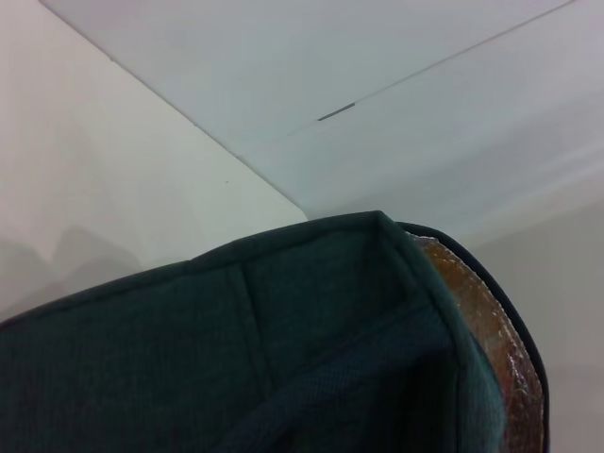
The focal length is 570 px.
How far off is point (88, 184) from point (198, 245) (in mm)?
131

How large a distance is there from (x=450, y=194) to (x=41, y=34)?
74.0 cm

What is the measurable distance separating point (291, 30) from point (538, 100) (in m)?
0.395

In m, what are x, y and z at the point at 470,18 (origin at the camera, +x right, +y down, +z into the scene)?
(0.154, -0.186, 0.511)

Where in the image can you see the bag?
(284, 359)

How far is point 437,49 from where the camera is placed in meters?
0.544

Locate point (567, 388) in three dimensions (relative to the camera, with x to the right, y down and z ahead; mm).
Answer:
(594, 350, 1270)

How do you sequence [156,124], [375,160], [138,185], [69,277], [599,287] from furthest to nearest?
[599,287] > [375,160] > [156,124] > [138,185] > [69,277]

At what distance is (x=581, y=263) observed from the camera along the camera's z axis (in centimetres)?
129.6

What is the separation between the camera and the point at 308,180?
0.752 m

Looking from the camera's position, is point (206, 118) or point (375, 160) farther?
point (375, 160)

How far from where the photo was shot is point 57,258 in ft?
0.967

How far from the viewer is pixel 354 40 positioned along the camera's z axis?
494 mm

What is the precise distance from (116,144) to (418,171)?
529mm

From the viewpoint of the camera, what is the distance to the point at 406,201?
0.936m

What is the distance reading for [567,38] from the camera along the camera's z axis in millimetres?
592

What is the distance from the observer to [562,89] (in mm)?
703

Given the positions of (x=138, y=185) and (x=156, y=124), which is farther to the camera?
(x=156, y=124)
